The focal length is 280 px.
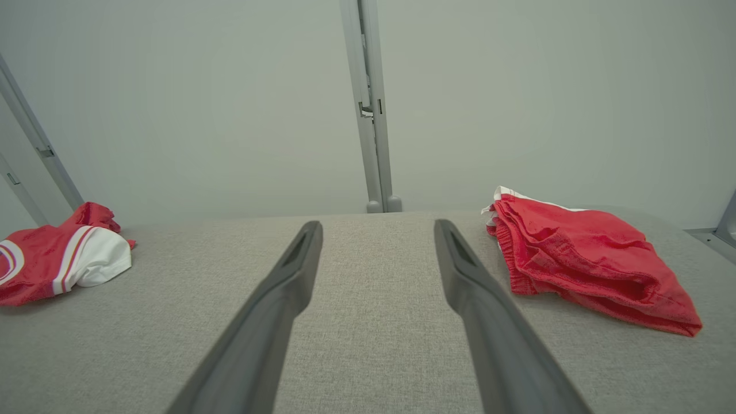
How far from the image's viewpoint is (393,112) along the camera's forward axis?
67.4 cm

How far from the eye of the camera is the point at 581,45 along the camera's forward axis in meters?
0.569

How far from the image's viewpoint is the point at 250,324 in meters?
0.065

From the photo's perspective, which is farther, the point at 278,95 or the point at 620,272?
the point at 278,95

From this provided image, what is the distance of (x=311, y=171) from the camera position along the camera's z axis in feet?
2.475

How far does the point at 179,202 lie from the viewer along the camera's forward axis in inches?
33.40

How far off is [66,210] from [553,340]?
1324mm

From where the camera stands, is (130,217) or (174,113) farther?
(130,217)

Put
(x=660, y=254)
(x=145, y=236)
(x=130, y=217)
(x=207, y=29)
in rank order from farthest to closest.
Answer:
1. (x=130, y=217)
2. (x=207, y=29)
3. (x=145, y=236)
4. (x=660, y=254)

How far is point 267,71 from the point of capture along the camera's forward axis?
65.1 cm

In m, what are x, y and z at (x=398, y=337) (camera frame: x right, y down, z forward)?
(0.027, 0.110, 0.237)

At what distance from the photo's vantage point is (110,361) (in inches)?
9.78

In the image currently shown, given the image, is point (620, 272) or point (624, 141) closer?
point (620, 272)

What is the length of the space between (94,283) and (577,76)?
93.0cm

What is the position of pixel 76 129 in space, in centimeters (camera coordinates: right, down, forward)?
(-83.2, -22.2, 77.3)

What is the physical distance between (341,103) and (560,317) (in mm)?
590

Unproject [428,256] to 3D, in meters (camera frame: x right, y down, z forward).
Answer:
(0.072, 0.058, 0.329)

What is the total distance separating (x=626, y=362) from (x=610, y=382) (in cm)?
2.4

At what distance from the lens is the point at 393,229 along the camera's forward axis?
396 millimetres

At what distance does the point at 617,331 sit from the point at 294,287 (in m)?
0.275

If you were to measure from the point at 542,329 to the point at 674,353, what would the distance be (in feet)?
0.306

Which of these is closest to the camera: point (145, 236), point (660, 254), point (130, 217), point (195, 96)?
point (660, 254)

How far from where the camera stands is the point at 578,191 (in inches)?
28.07
